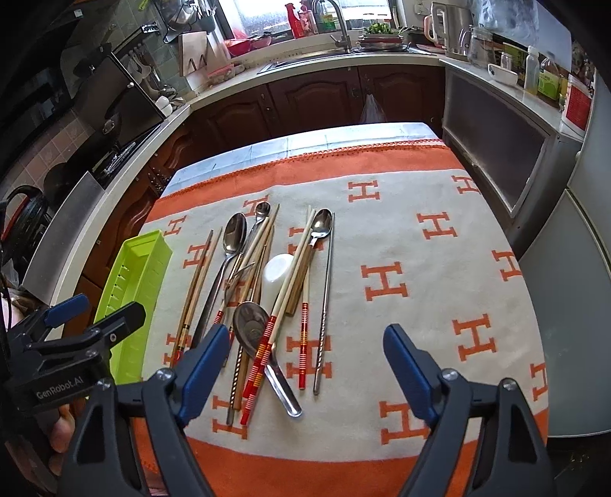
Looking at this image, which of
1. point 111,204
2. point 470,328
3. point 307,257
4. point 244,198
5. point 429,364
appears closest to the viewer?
point 429,364

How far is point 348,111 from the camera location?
0.82m

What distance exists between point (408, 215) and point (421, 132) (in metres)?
0.27

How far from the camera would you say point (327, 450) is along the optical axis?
16.3 centimetres

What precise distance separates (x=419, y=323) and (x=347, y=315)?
7.5 cm

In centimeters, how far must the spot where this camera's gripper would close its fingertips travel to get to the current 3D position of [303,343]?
10.6

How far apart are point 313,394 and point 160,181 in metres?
0.78

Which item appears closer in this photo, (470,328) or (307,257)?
(470,328)

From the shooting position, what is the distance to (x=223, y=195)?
40.8cm

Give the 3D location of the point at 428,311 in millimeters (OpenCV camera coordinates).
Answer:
(126, 50, 215)

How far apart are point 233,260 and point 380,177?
25.5 centimetres

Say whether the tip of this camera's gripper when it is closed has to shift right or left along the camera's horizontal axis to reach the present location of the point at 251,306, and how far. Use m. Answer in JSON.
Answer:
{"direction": "left", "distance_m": 0.059}

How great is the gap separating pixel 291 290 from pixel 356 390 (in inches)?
4.97

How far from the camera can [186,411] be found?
2.45 inches

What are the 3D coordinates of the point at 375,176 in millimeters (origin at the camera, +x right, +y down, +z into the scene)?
(109, -137, 342)

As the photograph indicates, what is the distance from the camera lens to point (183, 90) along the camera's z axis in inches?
31.64

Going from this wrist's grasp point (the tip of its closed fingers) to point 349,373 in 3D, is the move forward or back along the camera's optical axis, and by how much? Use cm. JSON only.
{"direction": "forward", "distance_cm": 7.3}

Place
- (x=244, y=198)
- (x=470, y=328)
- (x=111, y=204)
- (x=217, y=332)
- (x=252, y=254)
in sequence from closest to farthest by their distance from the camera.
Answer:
(x=217, y=332)
(x=470, y=328)
(x=252, y=254)
(x=244, y=198)
(x=111, y=204)

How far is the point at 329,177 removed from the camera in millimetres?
362

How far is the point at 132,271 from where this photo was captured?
35.9 cm

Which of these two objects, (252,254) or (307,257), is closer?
(307,257)

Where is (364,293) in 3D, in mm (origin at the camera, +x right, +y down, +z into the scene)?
(62, 32, 244)

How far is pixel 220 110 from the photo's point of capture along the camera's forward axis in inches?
31.47

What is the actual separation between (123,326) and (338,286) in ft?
0.69

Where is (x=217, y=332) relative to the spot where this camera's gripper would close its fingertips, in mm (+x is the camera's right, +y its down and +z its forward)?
(-45, -2, -23)

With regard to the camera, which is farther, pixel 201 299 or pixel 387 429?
pixel 201 299

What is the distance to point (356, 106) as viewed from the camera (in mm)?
797
